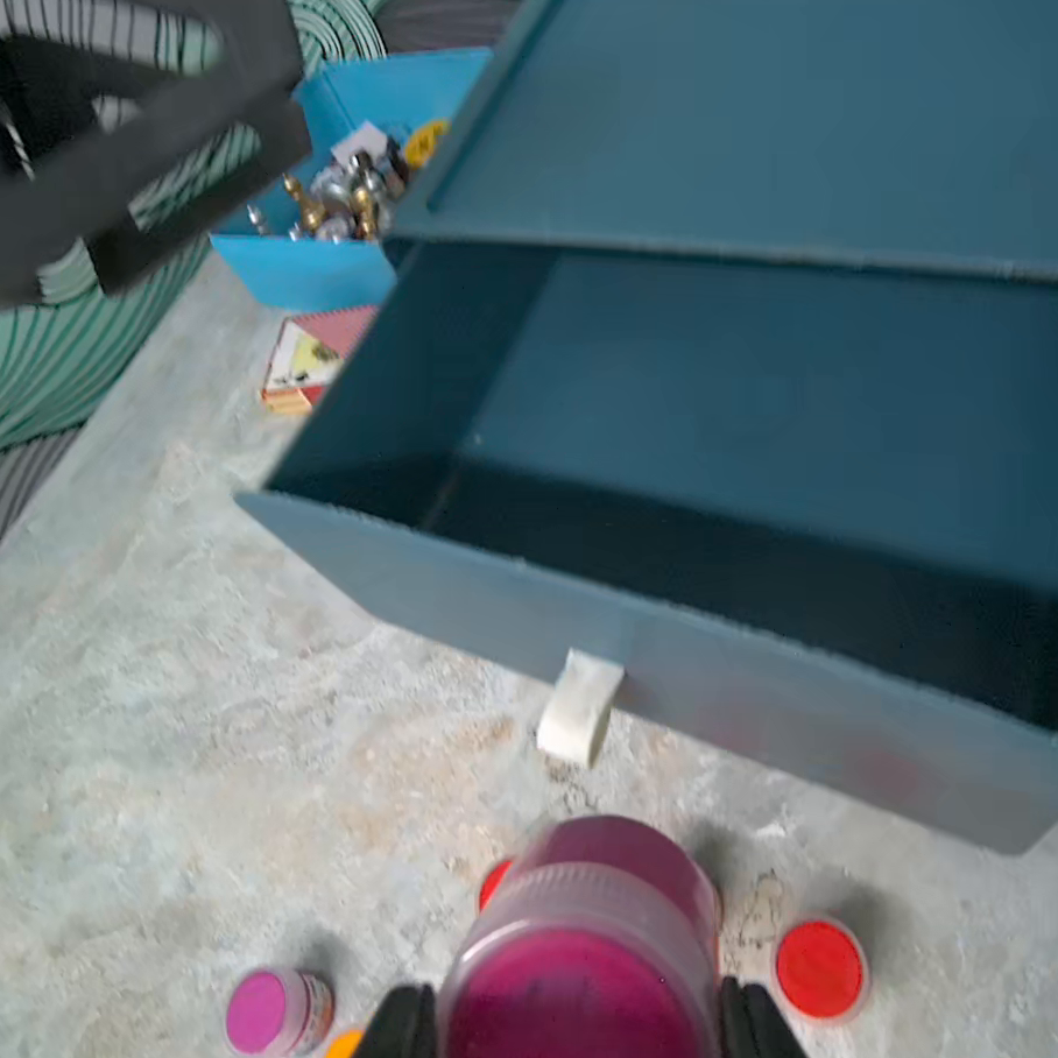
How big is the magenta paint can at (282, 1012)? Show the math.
True span ≈ 4.4 cm
Edges: (226, 1012), (333, 1012)
Span in pixels = 333 − 226 = 107 px
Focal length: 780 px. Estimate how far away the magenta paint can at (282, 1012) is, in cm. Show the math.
Distance = focal length × true span ÷ span in pixels = 780 × 4.4 ÷ 107 = 32.1 cm
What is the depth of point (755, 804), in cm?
33.2
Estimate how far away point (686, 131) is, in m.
0.20
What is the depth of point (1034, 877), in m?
0.29
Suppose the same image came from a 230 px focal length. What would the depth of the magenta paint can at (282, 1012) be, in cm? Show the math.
Distance = focal length × true span ÷ span in pixels = 230 × 4.4 ÷ 107 = 9.5 cm
